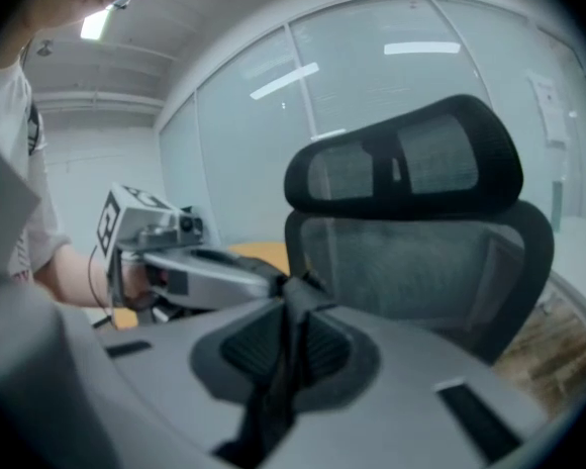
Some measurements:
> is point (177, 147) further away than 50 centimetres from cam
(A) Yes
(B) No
(A)
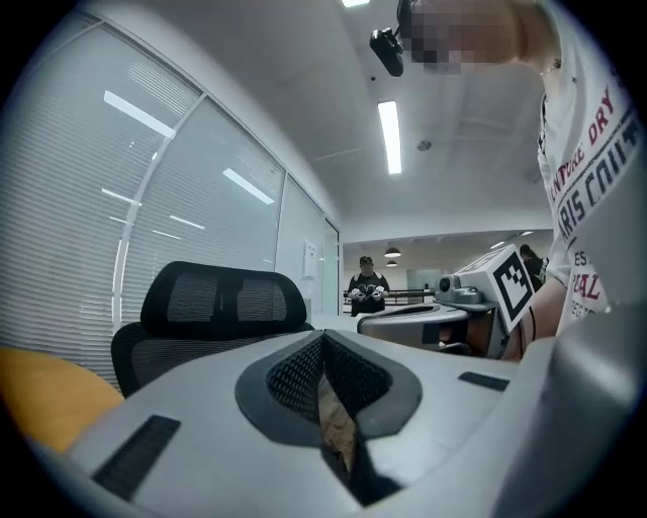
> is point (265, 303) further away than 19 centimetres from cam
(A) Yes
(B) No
(A)
